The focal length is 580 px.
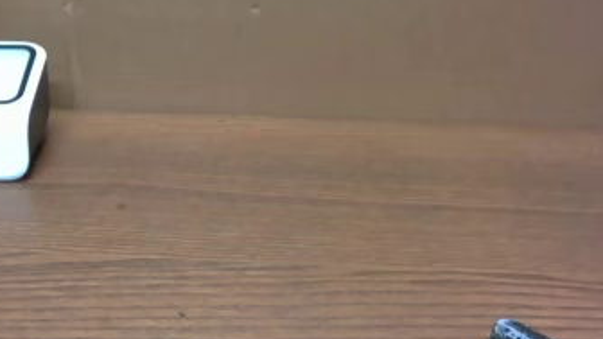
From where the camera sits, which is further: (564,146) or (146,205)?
(564,146)

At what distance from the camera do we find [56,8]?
1.846 ft

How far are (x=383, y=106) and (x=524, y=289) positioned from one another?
28.1 centimetres

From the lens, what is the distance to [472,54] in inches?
25.00

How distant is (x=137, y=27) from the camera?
58.3 cm

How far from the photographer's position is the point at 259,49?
23.91 inches

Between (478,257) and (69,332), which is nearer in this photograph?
(69,332)

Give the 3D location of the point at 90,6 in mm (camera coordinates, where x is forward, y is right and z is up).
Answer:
(566, -217, 169)

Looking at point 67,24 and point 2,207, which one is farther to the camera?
point 67,24

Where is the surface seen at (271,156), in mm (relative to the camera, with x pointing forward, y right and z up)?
(555, -30, 12)

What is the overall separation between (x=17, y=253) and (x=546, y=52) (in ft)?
1.790

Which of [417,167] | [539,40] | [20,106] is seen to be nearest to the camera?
[20,106]

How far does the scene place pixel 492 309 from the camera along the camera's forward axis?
399mm

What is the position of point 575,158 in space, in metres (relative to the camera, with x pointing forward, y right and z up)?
(0.613, 0.258, 0.012)

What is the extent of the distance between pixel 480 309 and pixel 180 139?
31.3 cm

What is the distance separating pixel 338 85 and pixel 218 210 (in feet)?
0.774

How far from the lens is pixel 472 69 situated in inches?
25.27

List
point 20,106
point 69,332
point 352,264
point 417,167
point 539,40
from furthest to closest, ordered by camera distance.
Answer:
1. point 539,40
2. point 417,167
3. point 20,106
4. point 352,264
5. point 69,332

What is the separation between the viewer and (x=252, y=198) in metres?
0.486

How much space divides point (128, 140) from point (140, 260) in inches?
7.66

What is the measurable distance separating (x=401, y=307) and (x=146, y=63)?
369mm

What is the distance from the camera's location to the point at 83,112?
610mm

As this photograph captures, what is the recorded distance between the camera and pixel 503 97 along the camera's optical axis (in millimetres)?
661
